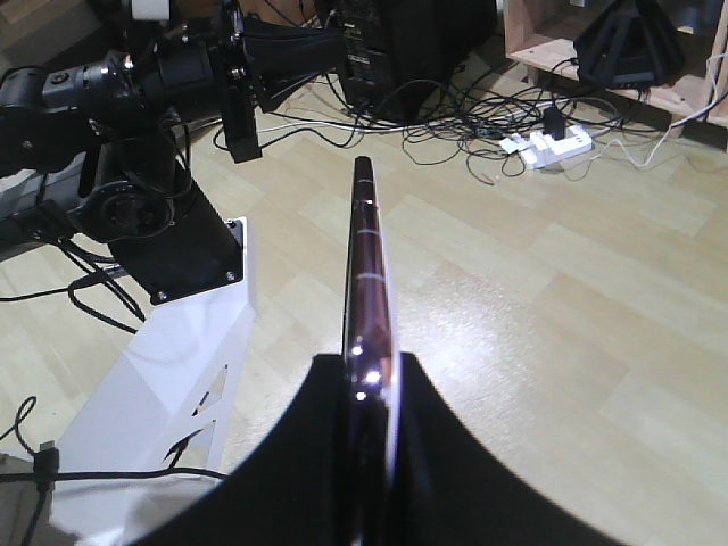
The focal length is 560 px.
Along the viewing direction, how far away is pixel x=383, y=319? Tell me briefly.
Pixel x=383, y=319 sits 11.8 cm from the camera.
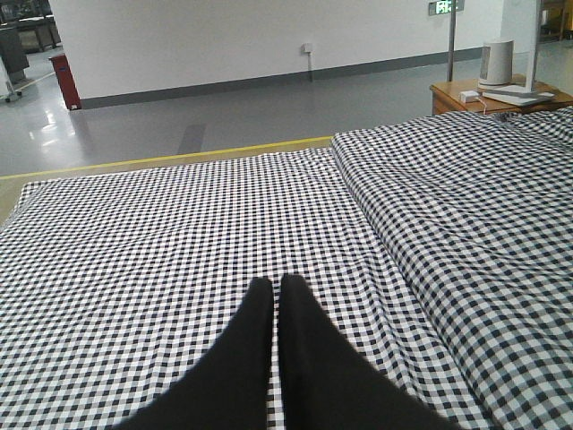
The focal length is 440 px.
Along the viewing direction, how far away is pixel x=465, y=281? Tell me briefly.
Pixel x=465, y=281 sits 68.1 cm from the camera.
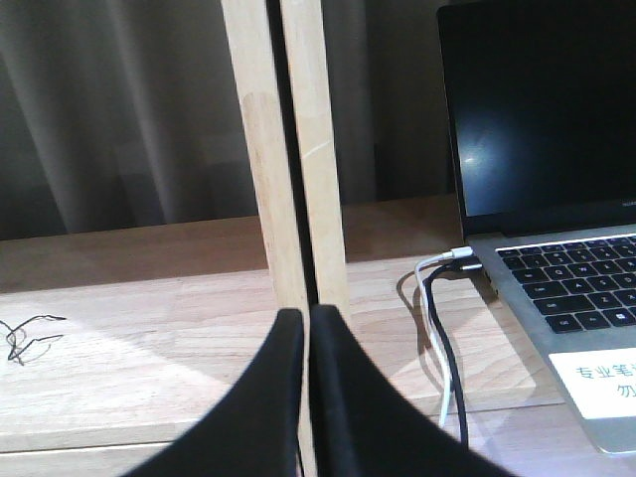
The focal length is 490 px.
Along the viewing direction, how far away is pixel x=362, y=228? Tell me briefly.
Pixel x=362, y=228 sits 54.0 cm from the camera.
